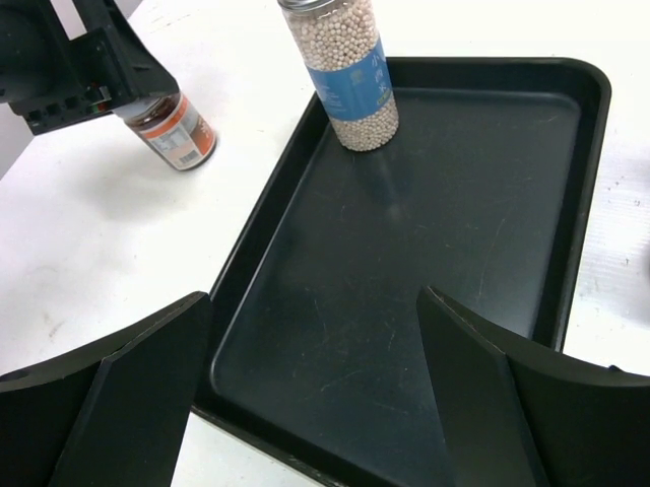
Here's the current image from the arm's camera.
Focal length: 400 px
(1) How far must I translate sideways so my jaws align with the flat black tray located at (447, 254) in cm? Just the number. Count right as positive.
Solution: 9.3
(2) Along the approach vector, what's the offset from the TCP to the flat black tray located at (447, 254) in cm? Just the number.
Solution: 10.1
